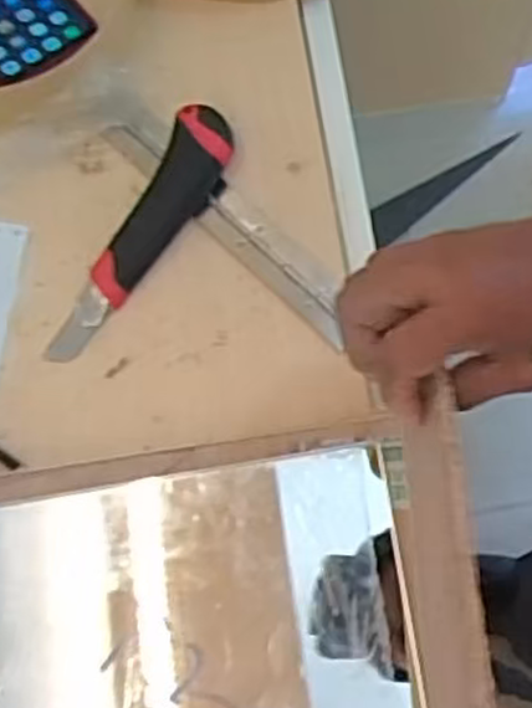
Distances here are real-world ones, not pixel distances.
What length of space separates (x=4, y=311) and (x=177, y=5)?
0.237m

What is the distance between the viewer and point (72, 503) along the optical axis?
1.668ft

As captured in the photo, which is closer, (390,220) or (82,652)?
(82,652)

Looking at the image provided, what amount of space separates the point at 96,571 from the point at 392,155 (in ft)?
3.520

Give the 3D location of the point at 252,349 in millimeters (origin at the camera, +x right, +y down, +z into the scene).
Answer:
(-7, -3, 554)

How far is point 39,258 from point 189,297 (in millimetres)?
96

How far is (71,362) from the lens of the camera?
1.844 ft

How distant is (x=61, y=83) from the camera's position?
57.5 centimetres

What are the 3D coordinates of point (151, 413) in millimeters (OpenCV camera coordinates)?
(-65, 34, 548)

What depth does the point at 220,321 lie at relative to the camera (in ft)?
1.838

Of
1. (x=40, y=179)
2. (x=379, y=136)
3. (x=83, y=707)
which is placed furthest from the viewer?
(x=379, y=136)

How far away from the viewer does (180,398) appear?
550 millimetres

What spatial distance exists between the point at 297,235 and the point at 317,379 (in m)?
0.096

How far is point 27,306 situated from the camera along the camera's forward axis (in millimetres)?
574

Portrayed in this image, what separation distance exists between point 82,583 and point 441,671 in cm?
20.3

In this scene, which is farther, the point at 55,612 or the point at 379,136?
the point at 379,136

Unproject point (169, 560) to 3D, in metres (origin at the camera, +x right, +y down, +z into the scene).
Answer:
(-0.049, 0.107, 0.491)

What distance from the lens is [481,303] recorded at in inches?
15.35

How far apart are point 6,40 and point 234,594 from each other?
384 mm

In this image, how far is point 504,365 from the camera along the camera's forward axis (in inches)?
16.23

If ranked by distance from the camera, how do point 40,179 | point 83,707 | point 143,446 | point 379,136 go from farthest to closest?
point 379,136
point 40,179
point 143,446
point 83,707

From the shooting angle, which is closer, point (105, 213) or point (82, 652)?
point (82, 652)

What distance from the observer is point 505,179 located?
1.437 metres
